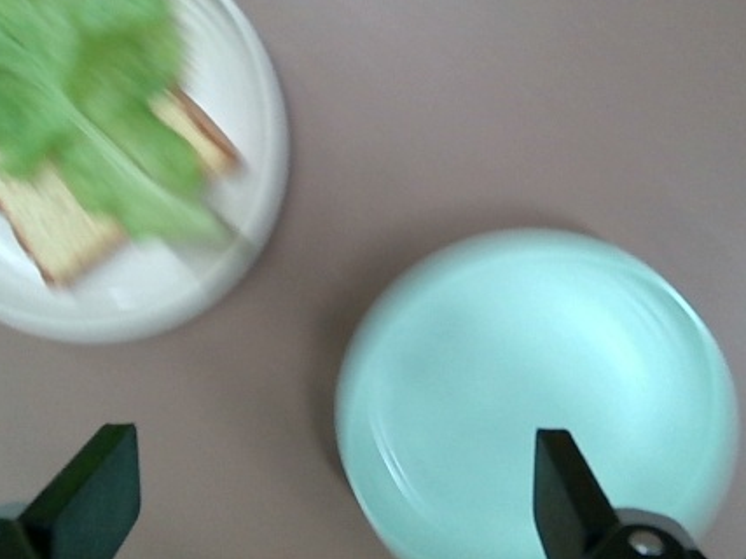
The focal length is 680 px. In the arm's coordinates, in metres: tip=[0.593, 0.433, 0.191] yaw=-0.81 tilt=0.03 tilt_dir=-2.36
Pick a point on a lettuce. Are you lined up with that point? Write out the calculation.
Lettuce: at (42, 2)
Where the gripper would land: (362, 260)
Offset right in the picture ≈ -0.137 m
Offset up in the picture ≈ 0.127 m
Picture right, in the arm's axes = (cos(yaw), sin(yaw)) = (cos(-0.81), sin(-0.81)) = (0.689, -0.724)
Picture up, in the arm's axes = (-sin(yaw), cos(yaw)) = (0.724, 0.689)
Move = offset right × picture right + offset up × picture up = -0.137 × (0.689, -0.724) + 0.127 × (0.724, 0.689) = (-0.002, 0.187) m
Target = tip + move = (0.593, 0.433) + (-0.002, 0.187) = (0.591, 0.620) m
Distance to move = √((-0.002)² + 0.187²) = 0.187 m
Lined up (within 0.02 m)? 0.187 ≥ 0.02, so no
